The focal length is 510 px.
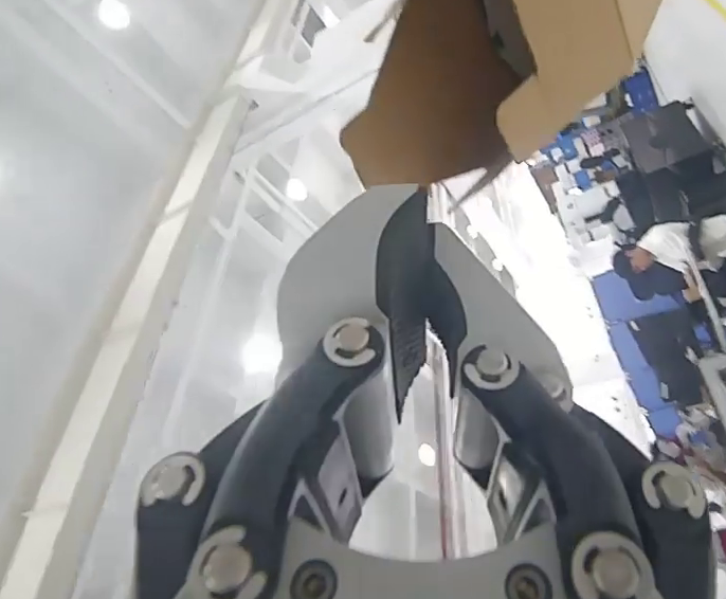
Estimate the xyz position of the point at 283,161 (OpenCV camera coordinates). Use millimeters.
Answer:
(-1233, -2117, 7760)

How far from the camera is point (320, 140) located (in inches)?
319.07

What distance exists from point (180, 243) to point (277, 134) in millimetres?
2469

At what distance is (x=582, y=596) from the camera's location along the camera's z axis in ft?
0.198

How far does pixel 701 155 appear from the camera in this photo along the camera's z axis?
3726 mm

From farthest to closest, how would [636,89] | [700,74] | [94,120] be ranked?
[94,120] > [636,89] > [700,74]

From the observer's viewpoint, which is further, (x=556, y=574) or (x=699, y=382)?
(x=699, y=382)

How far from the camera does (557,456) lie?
75 millimetres

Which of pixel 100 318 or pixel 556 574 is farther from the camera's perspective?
pixel 100 318

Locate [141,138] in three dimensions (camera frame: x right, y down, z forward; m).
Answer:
(-2.863, -2.074, 6.589)

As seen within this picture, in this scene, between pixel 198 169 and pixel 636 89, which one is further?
pixel 198 169

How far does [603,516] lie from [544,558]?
1.1 cm

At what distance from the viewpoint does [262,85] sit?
7172 millimetres

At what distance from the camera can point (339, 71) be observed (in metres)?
7.044

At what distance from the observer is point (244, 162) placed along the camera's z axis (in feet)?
23.642

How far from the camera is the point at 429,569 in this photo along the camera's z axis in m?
0.065

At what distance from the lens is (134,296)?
18.171 feet

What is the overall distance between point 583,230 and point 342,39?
4734 mm

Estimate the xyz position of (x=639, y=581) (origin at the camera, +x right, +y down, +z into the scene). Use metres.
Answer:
(0.034, 0.035, 0.062)

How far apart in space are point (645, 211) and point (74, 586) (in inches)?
223.05

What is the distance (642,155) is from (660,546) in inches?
191.10

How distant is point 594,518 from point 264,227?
24.309 ft

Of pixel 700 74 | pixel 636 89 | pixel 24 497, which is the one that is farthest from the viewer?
pixel 636 89
